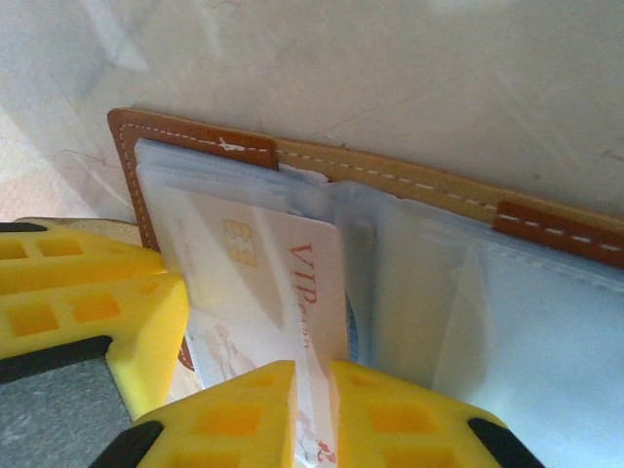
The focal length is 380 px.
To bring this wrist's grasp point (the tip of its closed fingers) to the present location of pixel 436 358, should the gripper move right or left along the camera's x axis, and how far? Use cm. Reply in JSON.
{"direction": "right", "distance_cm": 2.4}

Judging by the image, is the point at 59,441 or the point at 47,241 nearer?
the point at 59,441

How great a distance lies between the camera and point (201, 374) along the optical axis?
0.451ft

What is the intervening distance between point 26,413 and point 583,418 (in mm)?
96

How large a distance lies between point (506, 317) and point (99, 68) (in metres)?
0.116

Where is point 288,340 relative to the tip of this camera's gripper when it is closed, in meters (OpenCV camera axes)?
(-0.006, -0.009, 0.003)

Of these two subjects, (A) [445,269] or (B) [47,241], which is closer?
(A) [445,269]

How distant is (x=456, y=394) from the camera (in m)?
0.075

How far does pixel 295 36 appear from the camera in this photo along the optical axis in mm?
68

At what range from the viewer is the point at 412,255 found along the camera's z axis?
0.068 meters

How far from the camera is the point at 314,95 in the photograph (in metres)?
0.072

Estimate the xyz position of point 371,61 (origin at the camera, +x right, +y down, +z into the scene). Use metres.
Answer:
(0.011, -0.029, 0.063)

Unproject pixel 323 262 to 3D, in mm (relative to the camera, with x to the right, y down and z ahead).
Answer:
(3, 6, 78)

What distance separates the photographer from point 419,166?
65 mm

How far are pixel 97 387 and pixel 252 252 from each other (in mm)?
42

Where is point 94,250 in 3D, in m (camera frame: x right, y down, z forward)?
(-0.061, 0.004, 0.109)

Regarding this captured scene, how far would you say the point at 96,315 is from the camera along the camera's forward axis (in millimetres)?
88

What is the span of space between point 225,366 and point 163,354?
29 millimetres

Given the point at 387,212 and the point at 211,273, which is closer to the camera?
the point at 387,212

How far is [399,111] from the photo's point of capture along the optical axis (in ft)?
0.212

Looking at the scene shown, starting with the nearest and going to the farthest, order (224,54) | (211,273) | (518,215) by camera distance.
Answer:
(518,215) < (224,54) < (211,273)

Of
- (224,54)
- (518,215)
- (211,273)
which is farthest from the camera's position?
(211,273)

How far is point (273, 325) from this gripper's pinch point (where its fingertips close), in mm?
16

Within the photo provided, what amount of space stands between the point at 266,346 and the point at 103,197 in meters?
0.085

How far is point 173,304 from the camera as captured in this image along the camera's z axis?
103mm

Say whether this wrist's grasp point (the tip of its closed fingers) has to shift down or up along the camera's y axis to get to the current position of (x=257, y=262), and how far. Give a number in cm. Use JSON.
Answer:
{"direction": "up", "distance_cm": 2.9}

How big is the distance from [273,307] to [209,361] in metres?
0.049
